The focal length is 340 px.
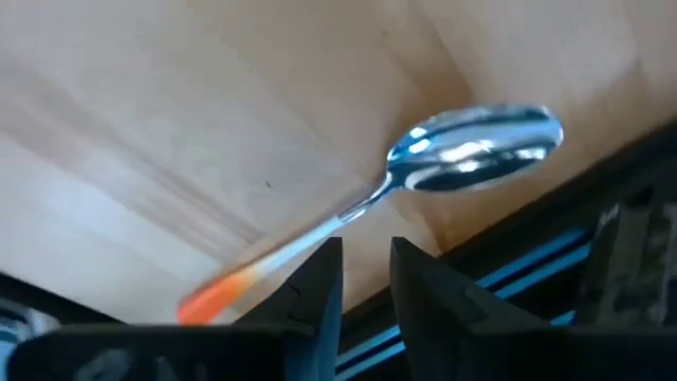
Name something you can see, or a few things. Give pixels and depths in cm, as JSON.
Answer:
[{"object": "spoon", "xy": [423, 180], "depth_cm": 11.9}]

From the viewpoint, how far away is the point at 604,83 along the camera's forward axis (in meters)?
0.109

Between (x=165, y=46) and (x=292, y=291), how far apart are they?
76 mm

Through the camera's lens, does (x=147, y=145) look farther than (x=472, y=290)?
Yes

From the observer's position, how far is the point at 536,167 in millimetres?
127

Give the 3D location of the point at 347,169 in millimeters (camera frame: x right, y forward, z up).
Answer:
(4, 123, 8)

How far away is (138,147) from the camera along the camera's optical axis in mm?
113

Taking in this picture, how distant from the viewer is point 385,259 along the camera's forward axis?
153 millimetres

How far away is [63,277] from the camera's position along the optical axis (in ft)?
0.484

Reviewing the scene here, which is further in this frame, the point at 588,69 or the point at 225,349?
the point at 588,69

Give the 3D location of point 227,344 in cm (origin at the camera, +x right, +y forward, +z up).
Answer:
(-1.1, 3.4, -1.5)

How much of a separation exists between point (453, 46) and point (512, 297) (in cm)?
10.5

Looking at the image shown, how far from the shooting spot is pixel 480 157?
0.357 ft

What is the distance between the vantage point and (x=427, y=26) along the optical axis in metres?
0.095

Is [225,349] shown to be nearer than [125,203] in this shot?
Yes

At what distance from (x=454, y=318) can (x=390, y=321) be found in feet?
0.326

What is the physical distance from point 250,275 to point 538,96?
0.132m

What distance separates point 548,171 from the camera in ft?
0.424
